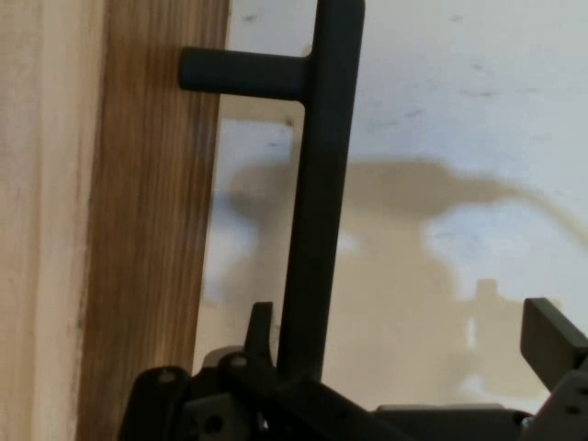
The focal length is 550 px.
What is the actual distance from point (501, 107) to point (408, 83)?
0.129 feet

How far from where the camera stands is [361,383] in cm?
24.4

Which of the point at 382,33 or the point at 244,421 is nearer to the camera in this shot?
the point at 244,421

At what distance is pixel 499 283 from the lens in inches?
9.24

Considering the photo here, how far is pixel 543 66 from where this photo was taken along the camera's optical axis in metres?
0.23

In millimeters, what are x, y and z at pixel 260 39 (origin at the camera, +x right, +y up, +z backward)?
(-15, 79, -243)

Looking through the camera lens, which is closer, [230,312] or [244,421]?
[244,421]

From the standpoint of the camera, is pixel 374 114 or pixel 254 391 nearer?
pixel 254 391

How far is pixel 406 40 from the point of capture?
0.773ft

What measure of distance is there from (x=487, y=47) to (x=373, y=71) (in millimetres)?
47

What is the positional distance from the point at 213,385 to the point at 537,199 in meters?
0.17

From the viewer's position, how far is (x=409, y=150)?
23.7 centimetres

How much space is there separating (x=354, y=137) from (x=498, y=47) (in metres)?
0.07

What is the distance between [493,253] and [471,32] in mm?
92

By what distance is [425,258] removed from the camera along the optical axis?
0.24 metres

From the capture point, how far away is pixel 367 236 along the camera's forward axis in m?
0.24

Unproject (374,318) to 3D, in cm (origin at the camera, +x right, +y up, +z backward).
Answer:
(3.5, -4.3, -24.2)

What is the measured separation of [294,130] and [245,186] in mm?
33

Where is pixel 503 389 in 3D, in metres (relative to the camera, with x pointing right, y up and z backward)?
(0.088, -0.071, -0.236)

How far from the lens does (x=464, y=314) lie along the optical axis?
9.33 inches

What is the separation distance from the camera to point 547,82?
22.9 centimetres
